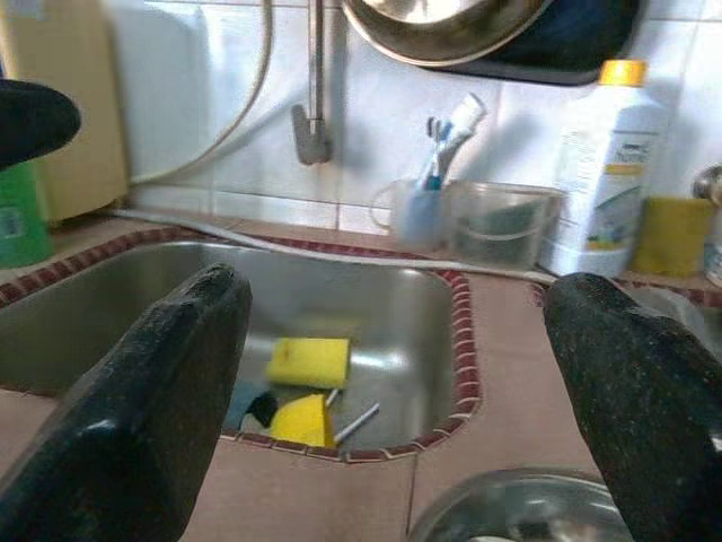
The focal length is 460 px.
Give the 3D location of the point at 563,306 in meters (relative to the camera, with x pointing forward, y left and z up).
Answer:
(0.092, -0.041, -0.008)

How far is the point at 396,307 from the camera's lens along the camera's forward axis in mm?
544

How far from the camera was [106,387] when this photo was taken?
5.8 cm

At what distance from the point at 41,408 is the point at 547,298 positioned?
0.936ft

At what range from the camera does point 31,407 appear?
259mm

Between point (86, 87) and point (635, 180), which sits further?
point (86, 87)

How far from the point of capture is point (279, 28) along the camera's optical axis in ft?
1.824

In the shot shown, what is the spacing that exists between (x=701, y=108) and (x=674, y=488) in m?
0.588

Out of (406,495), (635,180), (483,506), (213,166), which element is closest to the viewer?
(483,506)

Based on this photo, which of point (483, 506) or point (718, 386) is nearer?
point (718, 386)

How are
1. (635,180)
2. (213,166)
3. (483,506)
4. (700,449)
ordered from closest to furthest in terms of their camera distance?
(700,449)
(483,506)
(635,180)
(213,166)

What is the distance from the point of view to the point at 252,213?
0.643 meters

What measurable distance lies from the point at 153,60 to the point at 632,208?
610 millimetres

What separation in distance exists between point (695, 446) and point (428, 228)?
49.0cm

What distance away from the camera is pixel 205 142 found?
24.45 inches

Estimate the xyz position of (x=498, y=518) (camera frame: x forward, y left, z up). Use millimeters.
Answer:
(183, -55, -103)

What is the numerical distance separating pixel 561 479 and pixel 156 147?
0.633 meters

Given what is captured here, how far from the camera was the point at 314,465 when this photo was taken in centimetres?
23.2

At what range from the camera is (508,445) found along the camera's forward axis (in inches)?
10.01

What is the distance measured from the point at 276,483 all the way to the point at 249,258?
0.379 meters

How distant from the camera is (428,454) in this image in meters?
0.246

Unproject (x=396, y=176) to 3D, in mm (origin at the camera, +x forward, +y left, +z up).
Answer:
(589, -45, 114)

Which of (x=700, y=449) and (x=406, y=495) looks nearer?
(x=700, y=449)
